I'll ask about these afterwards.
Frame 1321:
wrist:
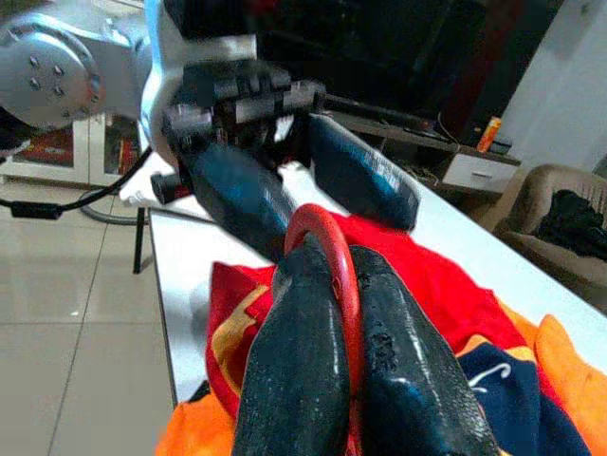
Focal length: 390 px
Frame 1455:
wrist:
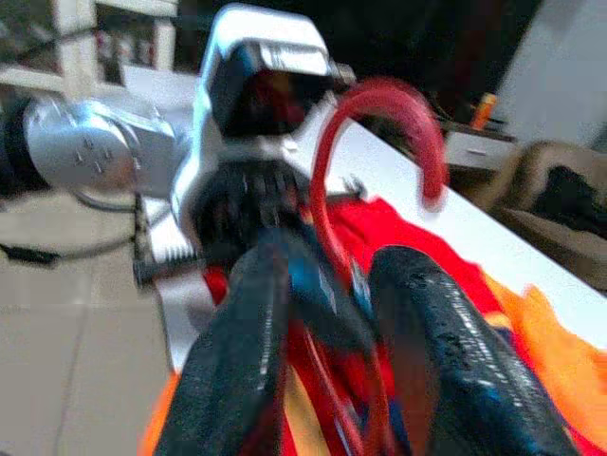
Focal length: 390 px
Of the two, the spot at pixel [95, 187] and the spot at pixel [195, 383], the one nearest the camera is the spot at pixel [195, 383].
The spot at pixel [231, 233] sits 0.179 m from the camera.
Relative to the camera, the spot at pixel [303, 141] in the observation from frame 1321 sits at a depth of 0.181 m.
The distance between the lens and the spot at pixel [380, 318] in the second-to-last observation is 0.063 m.
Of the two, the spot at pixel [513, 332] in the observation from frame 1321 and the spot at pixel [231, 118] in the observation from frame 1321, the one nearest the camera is the spot at pixel [231, 118] in the observation from frame 1321.
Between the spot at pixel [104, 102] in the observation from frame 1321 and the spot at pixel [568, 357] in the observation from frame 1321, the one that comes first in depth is the spot at pixel [104, 102] in the observation from frame 1321.
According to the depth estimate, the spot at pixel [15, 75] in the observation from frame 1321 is 0.197 m from the camera.
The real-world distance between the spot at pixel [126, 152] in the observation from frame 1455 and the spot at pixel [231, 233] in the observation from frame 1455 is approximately 0.107 m.
